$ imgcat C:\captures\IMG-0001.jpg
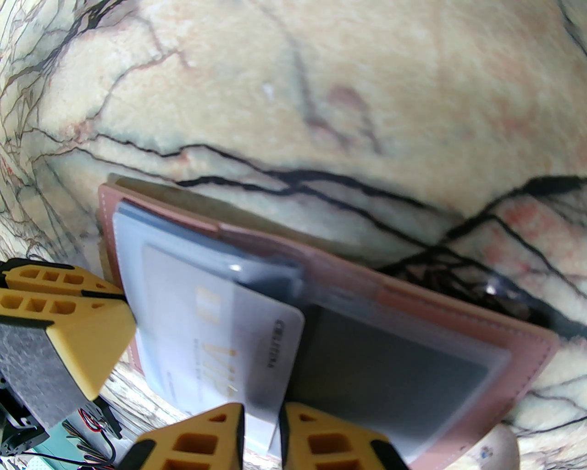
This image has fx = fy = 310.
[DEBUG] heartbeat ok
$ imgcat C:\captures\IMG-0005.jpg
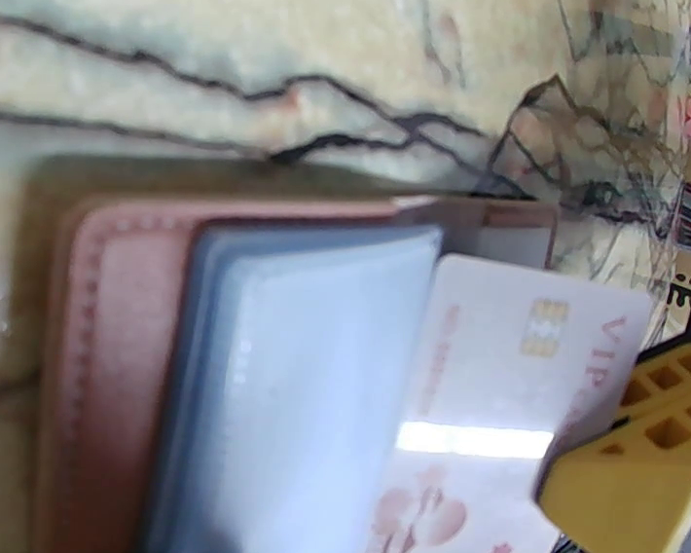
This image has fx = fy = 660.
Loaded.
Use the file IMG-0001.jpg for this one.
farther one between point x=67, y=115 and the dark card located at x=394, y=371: Point x=67, y=115.
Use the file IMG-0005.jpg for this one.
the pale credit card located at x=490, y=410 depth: 5.0 inches.
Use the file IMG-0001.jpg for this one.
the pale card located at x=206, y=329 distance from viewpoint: 3.6 inches.
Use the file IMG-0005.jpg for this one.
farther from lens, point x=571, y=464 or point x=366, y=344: Point x=571, y=464.
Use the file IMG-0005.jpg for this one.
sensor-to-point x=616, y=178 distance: 10.7 inches.
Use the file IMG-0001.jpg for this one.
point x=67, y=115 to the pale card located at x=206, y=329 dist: 4.4 inches.
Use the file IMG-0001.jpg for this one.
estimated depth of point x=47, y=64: 4.2 inches.
